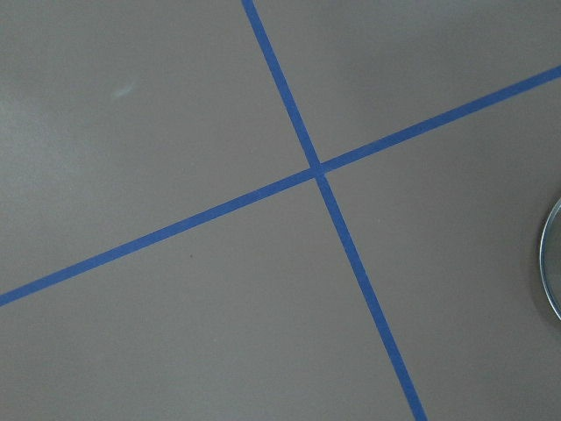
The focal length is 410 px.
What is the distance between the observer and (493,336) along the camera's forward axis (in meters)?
0.36

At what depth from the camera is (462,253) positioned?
369 millimetres

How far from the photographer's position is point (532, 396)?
0.36 metres

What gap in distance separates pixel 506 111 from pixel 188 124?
11.64 inches

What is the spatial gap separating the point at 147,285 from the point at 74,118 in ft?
0.58

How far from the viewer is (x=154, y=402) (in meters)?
0.38

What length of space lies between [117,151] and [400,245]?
28.0cm

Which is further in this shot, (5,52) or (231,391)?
(5,52)

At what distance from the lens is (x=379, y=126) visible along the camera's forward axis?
1.240 ft

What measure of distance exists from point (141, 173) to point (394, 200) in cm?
23.9

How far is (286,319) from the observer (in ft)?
1.23

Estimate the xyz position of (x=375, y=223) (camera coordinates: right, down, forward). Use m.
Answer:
(0.087, 0.010, 0.374)

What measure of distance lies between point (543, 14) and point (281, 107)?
0.844 ft

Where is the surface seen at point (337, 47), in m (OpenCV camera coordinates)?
(0.054, -0.155, 0.384)

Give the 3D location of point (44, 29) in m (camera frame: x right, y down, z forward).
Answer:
(-0.234, -0.181, 0.400)

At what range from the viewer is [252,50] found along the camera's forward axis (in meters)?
0.39

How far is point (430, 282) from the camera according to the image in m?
0.37

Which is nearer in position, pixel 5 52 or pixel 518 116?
pixel 518 116

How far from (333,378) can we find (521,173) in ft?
0.83

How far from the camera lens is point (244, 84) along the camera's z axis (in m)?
0.39
